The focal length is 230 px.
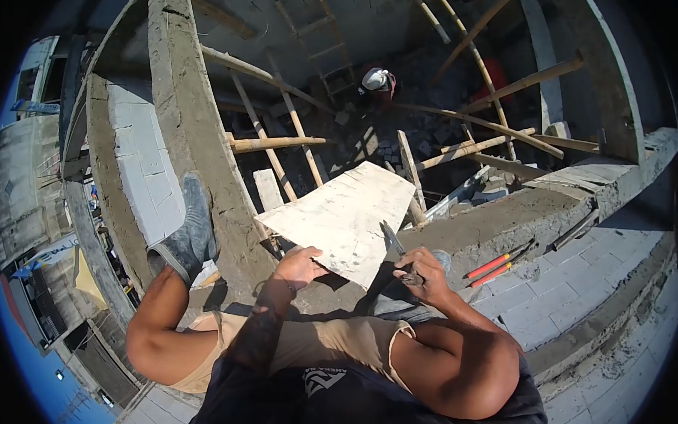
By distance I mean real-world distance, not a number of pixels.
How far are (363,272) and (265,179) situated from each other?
58.3cm

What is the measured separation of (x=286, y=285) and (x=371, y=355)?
0.188 meters

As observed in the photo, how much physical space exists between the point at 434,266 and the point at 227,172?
682 millimetres

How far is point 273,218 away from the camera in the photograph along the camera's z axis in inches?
20.83

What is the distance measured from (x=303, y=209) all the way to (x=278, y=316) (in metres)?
0.323

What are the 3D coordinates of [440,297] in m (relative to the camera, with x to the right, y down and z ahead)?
(0.181, 0.151, 0.364)

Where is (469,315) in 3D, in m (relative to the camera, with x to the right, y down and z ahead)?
(0.240, 0.189, 0.343)

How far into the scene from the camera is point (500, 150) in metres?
1.595

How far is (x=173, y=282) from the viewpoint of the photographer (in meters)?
0.353

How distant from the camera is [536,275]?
1103mm

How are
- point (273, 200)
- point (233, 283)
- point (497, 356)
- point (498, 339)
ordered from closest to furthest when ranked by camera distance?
point (497, 356) < point (498, 339) < point (233, 283) < point (273, 200)

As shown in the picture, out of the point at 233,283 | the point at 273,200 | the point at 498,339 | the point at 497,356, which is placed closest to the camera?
the point at 497,356

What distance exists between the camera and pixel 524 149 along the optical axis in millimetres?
1419

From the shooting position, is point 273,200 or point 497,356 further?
point 273,200

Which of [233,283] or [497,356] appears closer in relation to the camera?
[497,356]

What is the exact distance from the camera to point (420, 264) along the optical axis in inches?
14.75

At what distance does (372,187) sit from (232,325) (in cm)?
71.5

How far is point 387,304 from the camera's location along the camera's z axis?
465 millimetres

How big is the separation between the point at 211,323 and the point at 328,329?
24.3 centimetres

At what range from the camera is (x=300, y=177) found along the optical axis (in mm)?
3546

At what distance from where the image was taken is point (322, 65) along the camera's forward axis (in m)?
1.956

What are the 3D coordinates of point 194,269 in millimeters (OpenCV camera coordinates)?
(-343, 134, 456)

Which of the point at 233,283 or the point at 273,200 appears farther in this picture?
the point at 273,200
